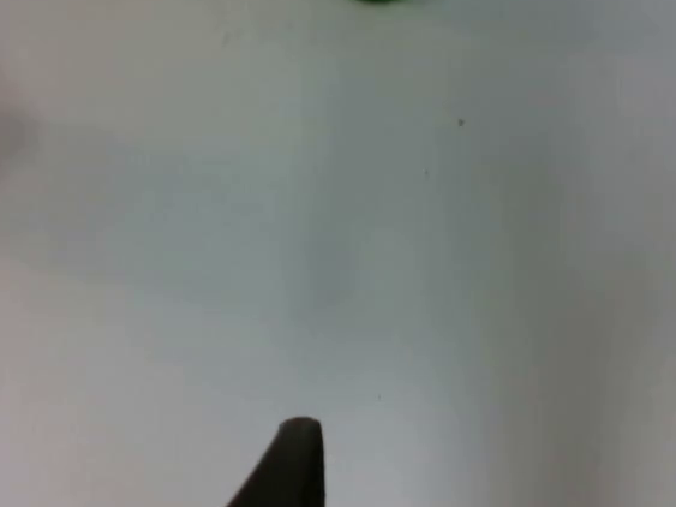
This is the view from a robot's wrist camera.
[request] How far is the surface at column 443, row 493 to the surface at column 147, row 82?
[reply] 22.6 centimeters
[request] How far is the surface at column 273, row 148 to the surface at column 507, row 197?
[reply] 10.7 centimeters
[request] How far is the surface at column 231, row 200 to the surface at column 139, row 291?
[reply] 5.8 centimeters
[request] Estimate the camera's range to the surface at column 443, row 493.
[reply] 30.6 centimeters
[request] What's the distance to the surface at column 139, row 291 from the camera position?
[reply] 33.1 centimeters
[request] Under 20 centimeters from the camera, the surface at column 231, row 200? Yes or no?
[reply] no
